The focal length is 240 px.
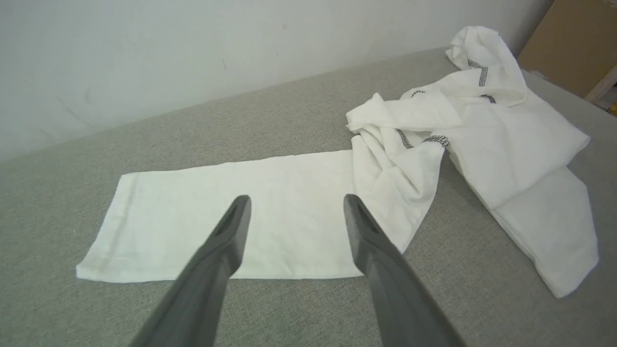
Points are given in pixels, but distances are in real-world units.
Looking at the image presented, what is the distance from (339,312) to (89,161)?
11.12 inches

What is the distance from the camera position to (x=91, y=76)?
35.5cm

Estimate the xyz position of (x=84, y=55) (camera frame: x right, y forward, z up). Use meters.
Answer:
(-0.334, 0.332, 0.176)

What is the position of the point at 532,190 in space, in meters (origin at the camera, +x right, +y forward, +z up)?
(0.209, 0.218, -0.016)

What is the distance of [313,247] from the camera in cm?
18.1

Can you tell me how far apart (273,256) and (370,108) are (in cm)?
17.2

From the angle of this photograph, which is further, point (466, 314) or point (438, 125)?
point (438, 125)

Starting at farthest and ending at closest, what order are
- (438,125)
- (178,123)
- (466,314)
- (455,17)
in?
1. (455,17)
2. (178,123)
3. (438,125)
4. (466,314)

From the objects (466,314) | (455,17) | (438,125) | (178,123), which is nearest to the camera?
(466,314)

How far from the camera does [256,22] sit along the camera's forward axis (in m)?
0.41

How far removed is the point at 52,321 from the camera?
0.477 ft

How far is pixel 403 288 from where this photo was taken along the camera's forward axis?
63mm

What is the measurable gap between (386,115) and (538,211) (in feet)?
0.52

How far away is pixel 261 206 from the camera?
20.1 centimetres

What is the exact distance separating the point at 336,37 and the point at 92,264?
533 mm

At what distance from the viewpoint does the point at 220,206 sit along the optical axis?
201 millimetres

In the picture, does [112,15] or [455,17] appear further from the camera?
[455,17]

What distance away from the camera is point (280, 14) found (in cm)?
41.7

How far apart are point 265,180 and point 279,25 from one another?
352mm

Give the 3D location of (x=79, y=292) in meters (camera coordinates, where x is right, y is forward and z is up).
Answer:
(-0.158, 0.157, -0.082)

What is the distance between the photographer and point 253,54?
0.45 meters

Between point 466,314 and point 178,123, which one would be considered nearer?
point 466,314

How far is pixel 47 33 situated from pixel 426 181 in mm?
505
